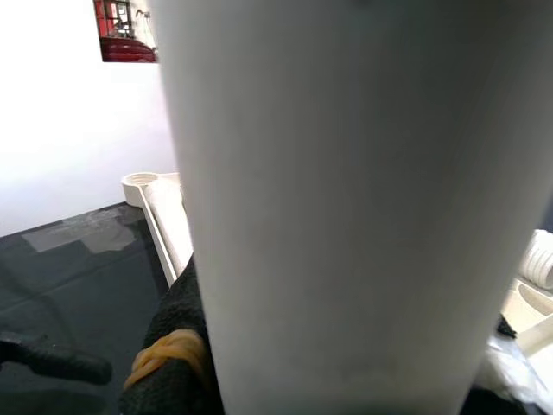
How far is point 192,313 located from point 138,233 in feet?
1.528

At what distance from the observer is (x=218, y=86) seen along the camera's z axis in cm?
5.6

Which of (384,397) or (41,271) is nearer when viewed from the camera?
(384,397)

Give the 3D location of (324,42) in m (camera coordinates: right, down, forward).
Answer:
(0.006, -0.023, 0.050)

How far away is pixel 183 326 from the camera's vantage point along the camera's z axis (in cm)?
7.2

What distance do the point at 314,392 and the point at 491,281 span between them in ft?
0.126

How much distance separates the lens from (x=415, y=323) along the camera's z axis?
0.201ft

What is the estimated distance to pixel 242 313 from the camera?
6.5 centimetres

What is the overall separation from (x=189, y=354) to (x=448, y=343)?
1.89 inches

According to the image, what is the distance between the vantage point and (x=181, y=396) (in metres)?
0.060

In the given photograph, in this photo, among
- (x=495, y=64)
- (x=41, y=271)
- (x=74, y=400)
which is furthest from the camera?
(x=41, y=271)

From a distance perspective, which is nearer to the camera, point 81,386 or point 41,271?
point 81,386

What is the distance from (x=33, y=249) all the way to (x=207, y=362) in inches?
19.33

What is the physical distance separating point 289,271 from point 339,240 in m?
0.010

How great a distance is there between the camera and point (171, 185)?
54.0cm

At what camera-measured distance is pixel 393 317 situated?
2.38 inches

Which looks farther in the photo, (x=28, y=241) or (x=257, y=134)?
(x=28, y=241)

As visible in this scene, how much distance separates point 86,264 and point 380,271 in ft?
1.499

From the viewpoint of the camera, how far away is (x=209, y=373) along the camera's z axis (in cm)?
7.0

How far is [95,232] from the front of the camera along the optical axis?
50.0 cm

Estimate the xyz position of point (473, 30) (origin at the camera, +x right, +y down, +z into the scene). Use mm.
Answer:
(26, -23, 47)

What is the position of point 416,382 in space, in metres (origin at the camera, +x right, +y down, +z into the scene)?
(0.026, 0.034, 0.067)

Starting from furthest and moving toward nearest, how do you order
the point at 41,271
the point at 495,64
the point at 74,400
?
the point at 41,271, the point at 74,400, the point at 495,64
